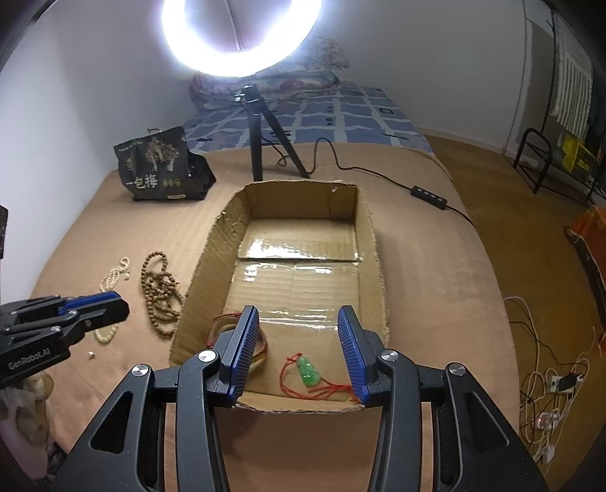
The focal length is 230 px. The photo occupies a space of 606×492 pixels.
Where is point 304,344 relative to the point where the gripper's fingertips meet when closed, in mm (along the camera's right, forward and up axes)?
(5, 92, -57)

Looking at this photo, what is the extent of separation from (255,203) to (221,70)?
22.4cm

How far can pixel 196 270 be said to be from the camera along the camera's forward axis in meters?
0.220

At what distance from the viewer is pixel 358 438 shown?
0.517ft

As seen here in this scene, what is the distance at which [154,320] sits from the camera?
0.245 meters

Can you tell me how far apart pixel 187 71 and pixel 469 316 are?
138.8 cm

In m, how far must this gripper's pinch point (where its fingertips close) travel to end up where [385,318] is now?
0.082

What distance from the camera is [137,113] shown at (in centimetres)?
62.3

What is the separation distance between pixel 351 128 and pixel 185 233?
0.561 metres

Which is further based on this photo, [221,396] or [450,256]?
[450,256]

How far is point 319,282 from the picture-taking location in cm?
26.9

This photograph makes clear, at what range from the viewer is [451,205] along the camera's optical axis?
0.353 meters

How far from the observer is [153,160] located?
0.374 meters

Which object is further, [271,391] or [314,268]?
[314,268]

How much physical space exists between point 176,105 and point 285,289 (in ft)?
3.562

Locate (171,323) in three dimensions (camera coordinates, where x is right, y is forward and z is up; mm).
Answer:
(-157, 250, -89)

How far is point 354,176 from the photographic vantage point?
419 millimetres

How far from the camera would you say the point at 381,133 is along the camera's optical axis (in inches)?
23.27

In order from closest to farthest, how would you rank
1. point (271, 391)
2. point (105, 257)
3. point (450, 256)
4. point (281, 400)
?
point (281, 400) → point (271, 391) → point (450, 256) → point (105, 257)

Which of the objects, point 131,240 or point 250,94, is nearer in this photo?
point 250,94

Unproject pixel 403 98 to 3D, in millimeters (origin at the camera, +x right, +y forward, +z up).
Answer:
(697, 1183, 1014)

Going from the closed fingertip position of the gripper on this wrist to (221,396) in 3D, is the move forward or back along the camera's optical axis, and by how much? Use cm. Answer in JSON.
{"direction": "back", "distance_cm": 6.6}

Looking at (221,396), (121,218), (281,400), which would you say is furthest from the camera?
(121,218)

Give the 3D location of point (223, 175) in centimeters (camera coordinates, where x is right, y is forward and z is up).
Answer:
(-16.1, 46.7, 16.6)

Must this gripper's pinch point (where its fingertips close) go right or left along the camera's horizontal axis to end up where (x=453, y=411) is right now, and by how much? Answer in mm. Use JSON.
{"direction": "right", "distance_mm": 46}

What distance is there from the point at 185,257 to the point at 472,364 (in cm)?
40.5

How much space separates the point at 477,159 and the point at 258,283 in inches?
65.05
